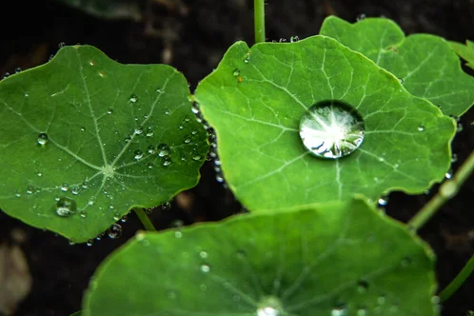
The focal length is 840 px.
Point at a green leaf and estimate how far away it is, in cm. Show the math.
Pixel: (285, 99)
Edges: (197, 99), (448, 150)
Apparent size = √((448 - 197)² + (150 - 99)²) = 256 px
Actual size ≈ 3.4 cm
Distance = focal length × actual size / apparent size = 840 × 3.4 / 256 = 11.2 cm
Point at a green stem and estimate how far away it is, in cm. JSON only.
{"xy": [448, 188], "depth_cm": 10.1}
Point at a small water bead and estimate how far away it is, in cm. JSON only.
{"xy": [331, 129], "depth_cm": 11.2}
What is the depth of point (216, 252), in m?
0.095
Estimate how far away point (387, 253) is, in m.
0.095
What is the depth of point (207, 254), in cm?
9.5
